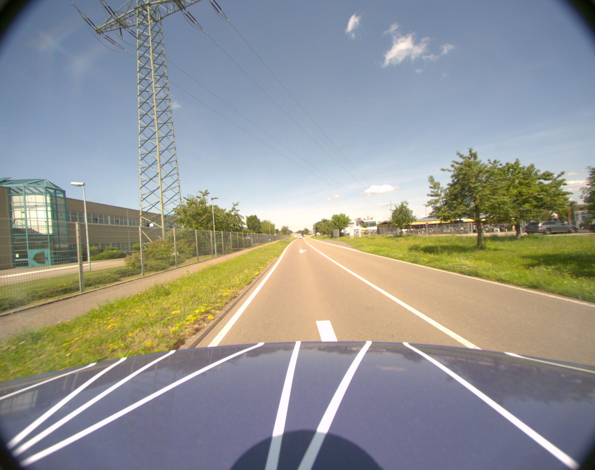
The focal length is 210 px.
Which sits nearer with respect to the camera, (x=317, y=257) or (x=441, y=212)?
(x=441, y=212)

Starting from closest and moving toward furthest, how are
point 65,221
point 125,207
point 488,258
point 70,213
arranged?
point 488,258, point 65,221, point 70,213, point 125,207

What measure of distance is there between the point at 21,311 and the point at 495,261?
18422mm

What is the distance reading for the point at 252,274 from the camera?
8.47 metres

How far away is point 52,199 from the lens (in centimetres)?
3122

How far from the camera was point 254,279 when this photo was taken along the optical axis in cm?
773

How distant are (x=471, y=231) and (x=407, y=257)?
3833cm

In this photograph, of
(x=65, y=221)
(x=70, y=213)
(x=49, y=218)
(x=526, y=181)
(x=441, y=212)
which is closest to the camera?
(x=441, y=212)

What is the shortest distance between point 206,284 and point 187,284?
777mm

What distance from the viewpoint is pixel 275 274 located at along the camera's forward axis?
30.2 ft

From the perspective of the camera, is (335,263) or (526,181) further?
(526,181)

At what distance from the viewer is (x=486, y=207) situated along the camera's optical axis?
10367 mm

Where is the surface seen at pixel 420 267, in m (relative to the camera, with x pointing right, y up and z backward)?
(5.64, -1.41, -9.68)

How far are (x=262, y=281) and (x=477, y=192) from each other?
1174 cm

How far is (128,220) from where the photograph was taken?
46.3 m

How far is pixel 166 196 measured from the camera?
25.6 metres

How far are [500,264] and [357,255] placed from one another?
7.84 m

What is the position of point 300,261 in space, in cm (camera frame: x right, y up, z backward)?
(13, -156, -1327)

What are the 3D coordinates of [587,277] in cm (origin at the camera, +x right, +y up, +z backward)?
(926, -127, -670)

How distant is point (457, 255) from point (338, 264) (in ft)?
22.9

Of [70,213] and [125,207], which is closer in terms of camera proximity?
[70,213]

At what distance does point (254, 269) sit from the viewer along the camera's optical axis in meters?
9.77

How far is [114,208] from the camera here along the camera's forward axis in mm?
42565
